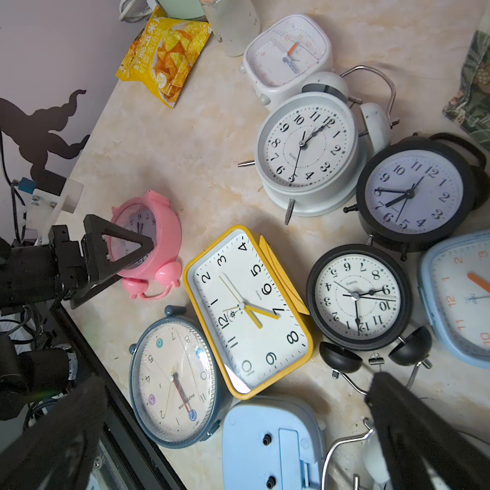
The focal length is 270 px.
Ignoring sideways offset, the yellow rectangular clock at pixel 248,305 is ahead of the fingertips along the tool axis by 16.6 cm.
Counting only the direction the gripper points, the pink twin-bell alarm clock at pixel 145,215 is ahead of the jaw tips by 28.3 cm.
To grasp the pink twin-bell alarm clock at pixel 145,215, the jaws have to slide left.
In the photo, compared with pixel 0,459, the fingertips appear higher.
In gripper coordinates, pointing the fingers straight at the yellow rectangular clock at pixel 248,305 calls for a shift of 1.0 cm right and 10.3 cm down.
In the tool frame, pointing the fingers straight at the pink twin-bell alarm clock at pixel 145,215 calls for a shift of 12.9 cm left and 5.6 cm down.
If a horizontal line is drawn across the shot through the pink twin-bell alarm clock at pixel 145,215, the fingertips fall below it.
